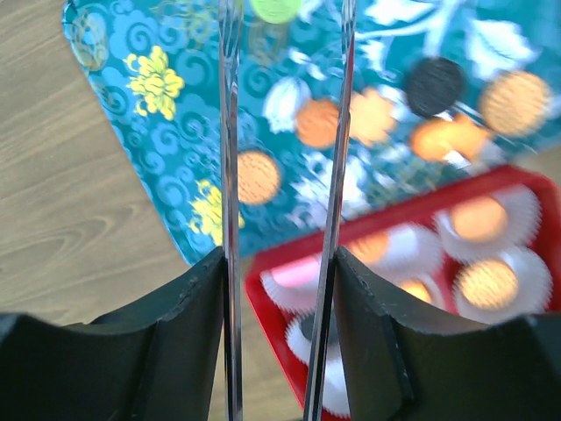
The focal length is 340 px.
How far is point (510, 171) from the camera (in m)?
0.264
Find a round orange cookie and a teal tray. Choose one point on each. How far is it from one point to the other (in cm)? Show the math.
Round orange cookie: at (259, 176), depth ≈ 30.5 cm
Teal tray: at (114, 97), depth ≈ 31.3 cm
Offset in the image plane ≈ 15.4 cm
Depth offset = 31.3 − 30.5 = 0.8 cm
Total distance = √(offset in the image plane² + depth offset²) = √(15.4² + 0.8²) = 15.4 cm
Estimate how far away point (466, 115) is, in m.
0.272
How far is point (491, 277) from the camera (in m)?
0.307
